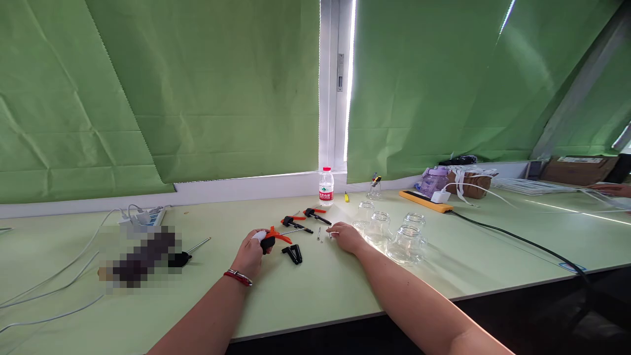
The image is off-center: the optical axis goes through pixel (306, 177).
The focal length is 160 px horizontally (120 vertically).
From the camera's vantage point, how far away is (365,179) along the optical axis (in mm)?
845

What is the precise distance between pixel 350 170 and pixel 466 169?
561mm

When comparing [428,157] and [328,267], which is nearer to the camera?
[328,267]

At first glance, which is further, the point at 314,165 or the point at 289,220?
the point at 314,165

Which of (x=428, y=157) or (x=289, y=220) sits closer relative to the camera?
(x=289, y=220)

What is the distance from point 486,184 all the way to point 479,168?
106 mm

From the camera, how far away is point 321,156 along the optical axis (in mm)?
856

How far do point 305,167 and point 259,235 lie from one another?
1.657 feet

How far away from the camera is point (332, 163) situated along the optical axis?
2.833 feet

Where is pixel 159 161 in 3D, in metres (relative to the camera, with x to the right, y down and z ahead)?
(-0.602, -0.086, 0.646)

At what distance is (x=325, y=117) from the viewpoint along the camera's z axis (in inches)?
30.52

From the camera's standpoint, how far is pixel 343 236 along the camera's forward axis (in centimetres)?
41.3

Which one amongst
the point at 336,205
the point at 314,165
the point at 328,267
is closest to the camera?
the point at 328,267

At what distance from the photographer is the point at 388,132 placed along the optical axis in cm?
79.9

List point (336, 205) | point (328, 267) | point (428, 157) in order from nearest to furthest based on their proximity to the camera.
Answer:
point (328, 267), point (336, 205), point (428, 157)

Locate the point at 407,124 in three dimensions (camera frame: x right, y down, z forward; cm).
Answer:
(51.8, -35.6, 80.5)

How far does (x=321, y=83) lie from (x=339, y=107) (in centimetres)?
15.3

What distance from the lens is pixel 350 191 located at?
84.1 centimetres

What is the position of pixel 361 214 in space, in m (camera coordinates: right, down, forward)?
(0.179, 0.159, 0.515)

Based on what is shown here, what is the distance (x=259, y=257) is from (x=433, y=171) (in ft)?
2.720

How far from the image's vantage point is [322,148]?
848 millimetres

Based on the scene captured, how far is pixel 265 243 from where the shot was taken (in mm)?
375

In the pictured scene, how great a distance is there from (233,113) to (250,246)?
641 mm
